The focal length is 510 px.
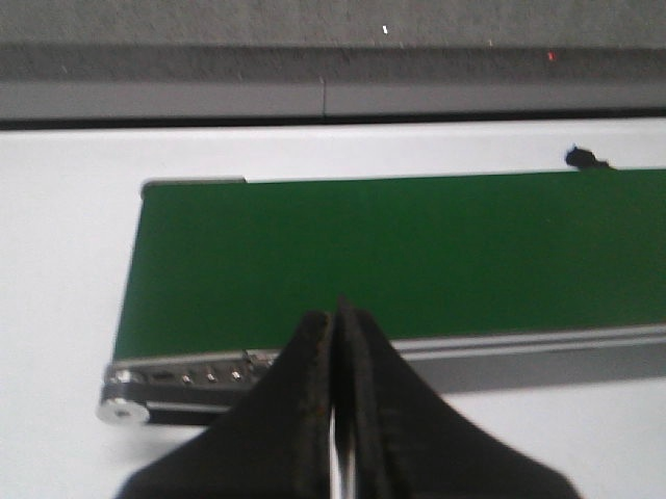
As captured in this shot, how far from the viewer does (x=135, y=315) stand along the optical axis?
314mm

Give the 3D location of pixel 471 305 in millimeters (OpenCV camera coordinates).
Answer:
(90, 51, 334)

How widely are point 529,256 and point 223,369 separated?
0.224 metres

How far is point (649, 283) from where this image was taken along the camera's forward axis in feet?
1.164

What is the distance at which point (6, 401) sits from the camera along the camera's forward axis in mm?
341

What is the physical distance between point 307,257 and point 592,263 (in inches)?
7.97

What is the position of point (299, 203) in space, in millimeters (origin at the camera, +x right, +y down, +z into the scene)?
(-27, -18, 392)

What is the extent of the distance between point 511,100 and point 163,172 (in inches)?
15.49

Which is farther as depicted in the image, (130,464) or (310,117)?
(310,117)

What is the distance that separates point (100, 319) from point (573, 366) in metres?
0.357

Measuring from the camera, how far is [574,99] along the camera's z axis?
1.976ft

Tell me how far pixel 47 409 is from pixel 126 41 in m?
0.335

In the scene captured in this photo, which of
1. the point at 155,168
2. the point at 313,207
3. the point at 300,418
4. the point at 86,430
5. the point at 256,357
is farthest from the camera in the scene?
the point at 155,168

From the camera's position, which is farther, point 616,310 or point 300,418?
point 616,310

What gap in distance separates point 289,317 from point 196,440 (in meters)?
0.255

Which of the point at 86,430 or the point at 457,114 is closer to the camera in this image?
the point at 86,430

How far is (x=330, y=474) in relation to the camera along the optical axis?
80mm

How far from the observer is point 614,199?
413mm

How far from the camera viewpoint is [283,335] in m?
0.310

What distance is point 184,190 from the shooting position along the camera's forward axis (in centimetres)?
39.3

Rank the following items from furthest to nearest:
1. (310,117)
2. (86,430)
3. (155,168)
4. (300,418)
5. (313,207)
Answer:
(310,117), (155,168), (313,207), (86,430), (300,418)

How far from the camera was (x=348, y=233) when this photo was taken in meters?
0.374

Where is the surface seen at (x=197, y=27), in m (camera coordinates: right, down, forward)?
(-0.136, -0.197, 0.509)
